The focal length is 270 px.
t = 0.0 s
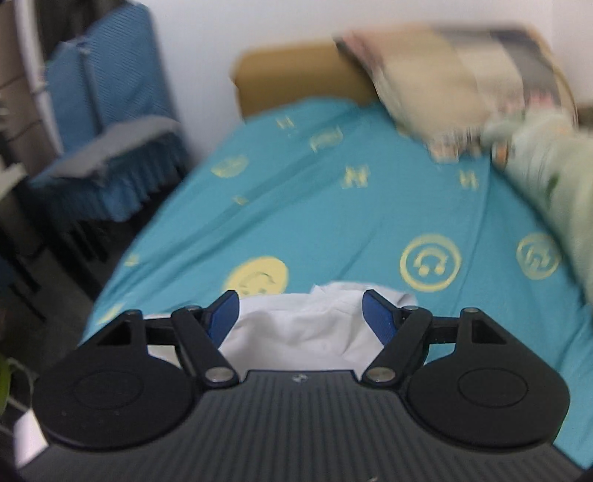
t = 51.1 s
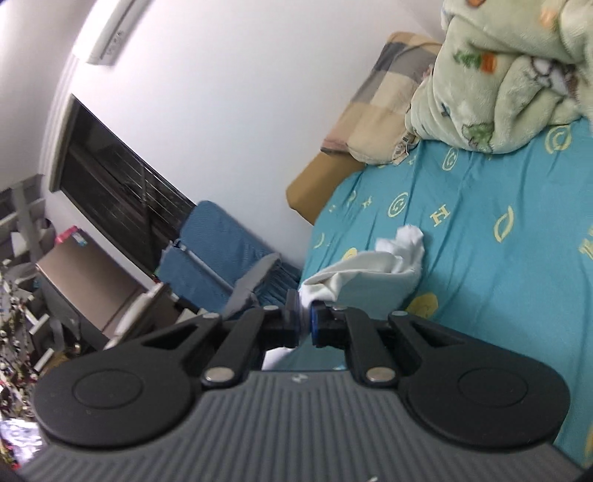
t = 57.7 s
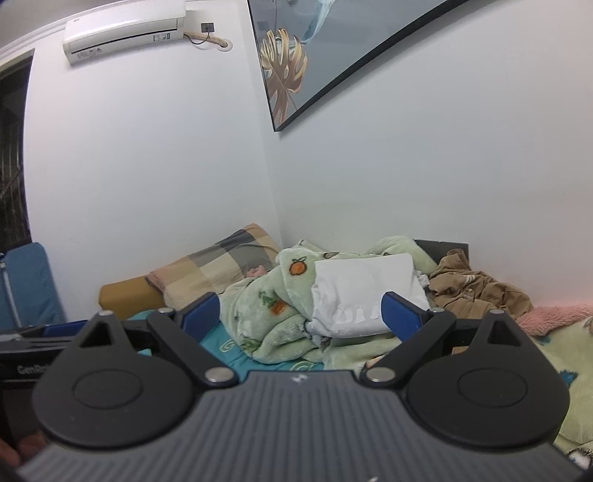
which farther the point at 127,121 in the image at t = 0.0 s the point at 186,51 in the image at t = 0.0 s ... the point at 127,121 in the image at t = 0.0 s
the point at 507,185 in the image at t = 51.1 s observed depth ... 0.374 metres
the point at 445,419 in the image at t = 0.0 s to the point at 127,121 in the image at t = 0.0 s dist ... 1.245 metres
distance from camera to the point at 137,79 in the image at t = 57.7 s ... 1.267 metres
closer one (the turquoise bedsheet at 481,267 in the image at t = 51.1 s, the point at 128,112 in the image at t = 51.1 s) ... the turquoise bedsheet at 481,267 in the image at t = 51.1 s
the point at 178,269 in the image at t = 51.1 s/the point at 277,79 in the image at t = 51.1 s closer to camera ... the point at 277,79 in the image at t = 51.1 s
